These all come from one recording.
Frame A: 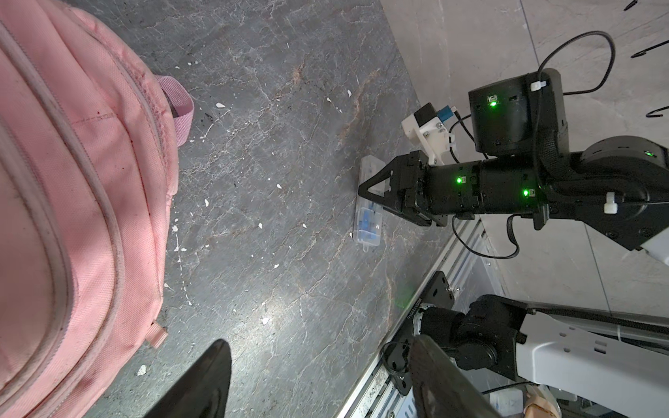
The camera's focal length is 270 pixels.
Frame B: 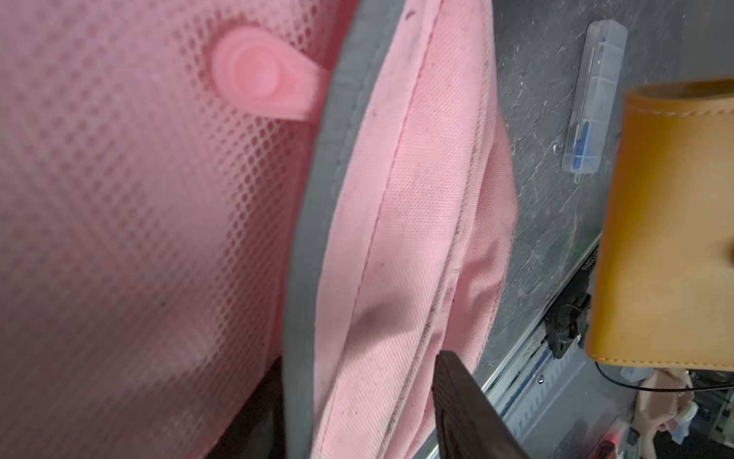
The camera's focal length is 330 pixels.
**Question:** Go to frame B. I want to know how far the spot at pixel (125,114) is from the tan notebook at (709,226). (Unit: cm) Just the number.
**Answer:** 15.1

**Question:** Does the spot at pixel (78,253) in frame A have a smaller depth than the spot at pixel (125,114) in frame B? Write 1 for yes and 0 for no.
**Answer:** 0

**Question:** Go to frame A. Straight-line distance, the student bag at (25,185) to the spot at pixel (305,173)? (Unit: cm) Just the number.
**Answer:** 25.6

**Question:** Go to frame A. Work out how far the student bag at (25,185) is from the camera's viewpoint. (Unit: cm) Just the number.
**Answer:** 11.5

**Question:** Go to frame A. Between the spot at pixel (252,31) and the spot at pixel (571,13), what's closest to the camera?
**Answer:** spot at pixel (252,31)

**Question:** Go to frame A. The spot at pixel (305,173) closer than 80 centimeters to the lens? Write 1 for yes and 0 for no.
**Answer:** 1

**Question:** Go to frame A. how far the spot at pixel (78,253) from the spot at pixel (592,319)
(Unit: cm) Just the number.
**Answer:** 83.0

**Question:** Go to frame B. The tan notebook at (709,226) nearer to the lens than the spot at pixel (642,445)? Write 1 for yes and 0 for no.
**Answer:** 1

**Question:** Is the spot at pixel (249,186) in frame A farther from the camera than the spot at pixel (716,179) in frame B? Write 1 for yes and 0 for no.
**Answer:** 1

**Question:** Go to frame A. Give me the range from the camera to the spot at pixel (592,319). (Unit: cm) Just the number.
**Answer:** 58.2

